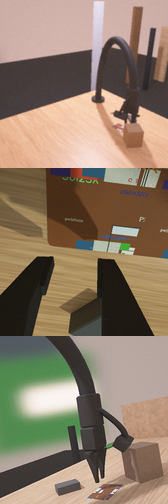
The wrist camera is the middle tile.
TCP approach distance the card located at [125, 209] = 0.6 in.
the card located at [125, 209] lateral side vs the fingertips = Right.
